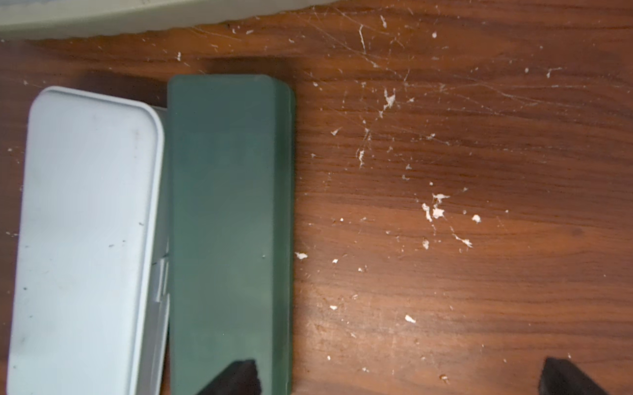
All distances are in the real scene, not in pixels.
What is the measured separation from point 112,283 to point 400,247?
179 millimetres

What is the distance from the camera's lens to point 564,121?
0.169 meters

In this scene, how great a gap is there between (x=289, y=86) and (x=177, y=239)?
0.113 metres

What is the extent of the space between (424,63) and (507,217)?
102 mm

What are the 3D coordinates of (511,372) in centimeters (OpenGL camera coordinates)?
(12.0, -10.1, -18.5)

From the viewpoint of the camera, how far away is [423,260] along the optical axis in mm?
199

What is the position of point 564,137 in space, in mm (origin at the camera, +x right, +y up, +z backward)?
(145, 33, -169)

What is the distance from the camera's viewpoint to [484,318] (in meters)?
0.189

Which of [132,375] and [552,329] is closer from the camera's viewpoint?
[552,329]

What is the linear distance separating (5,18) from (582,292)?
0.335m

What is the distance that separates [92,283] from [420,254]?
20.5cm

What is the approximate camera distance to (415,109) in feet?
0.644

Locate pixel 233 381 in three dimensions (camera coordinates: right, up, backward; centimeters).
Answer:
(-2.0, -4.3, -8.9)

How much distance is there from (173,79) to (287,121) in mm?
72

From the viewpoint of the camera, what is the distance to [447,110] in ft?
0.623

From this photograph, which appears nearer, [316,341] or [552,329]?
[552,329]

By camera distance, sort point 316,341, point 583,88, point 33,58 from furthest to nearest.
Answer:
point 33,58
point 316,341
point 583,88

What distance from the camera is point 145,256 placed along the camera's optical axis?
22.9 centimetres

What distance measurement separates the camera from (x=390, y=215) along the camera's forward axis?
204mm

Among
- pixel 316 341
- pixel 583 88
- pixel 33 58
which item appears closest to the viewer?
pixel 583 88

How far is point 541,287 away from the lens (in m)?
0.177

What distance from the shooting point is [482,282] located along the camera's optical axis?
0.617ft

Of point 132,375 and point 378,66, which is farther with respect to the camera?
point 132,375
